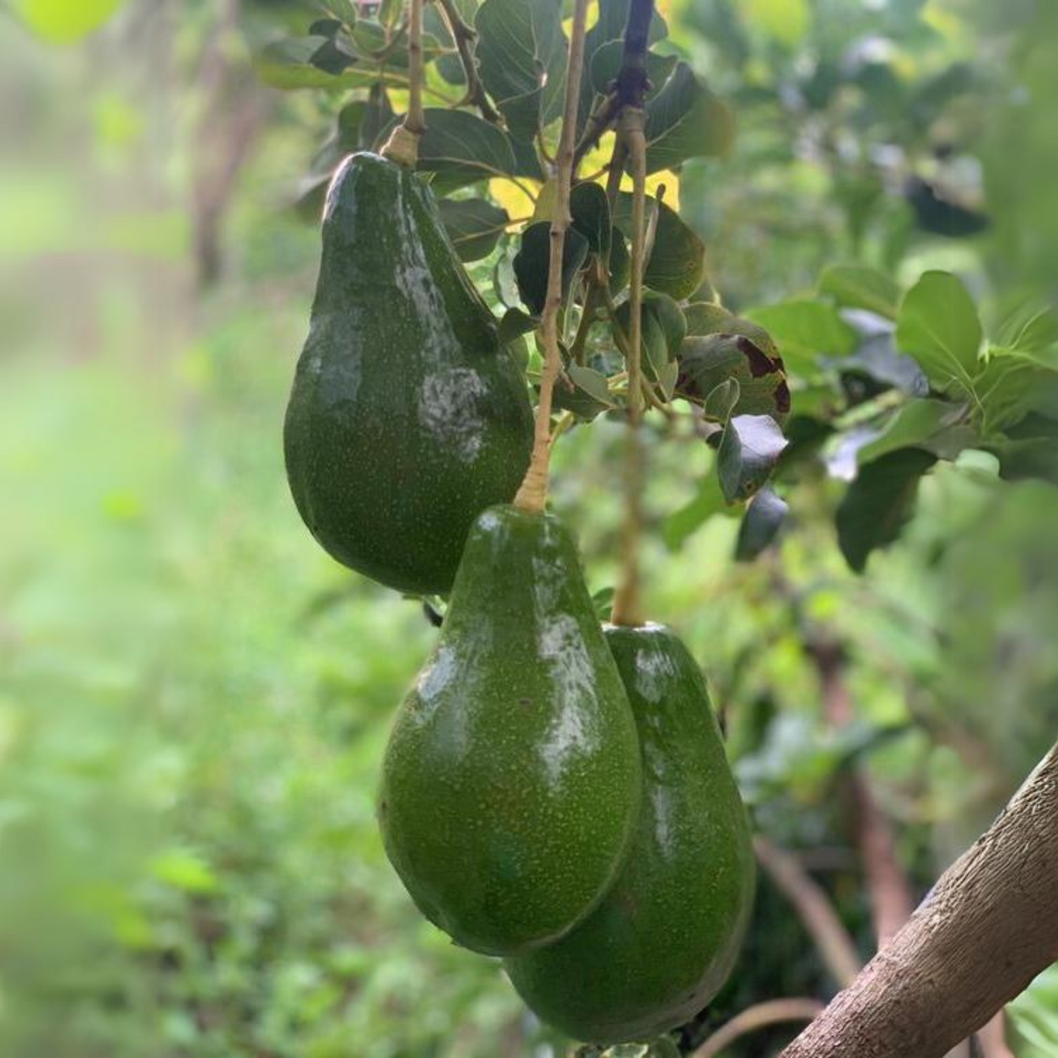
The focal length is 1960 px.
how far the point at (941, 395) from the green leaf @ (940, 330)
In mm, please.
Close to 43 mm.
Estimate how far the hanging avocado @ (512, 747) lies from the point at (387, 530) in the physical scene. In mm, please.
My estimate is 102 mm.
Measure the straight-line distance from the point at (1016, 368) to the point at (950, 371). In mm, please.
Around 41 mm.
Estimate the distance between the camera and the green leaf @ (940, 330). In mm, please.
Estimated at 874 mm.
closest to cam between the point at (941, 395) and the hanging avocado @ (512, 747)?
The hanging avocado @ (512, 747), it seems.
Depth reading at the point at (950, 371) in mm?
It's 881 mm away.
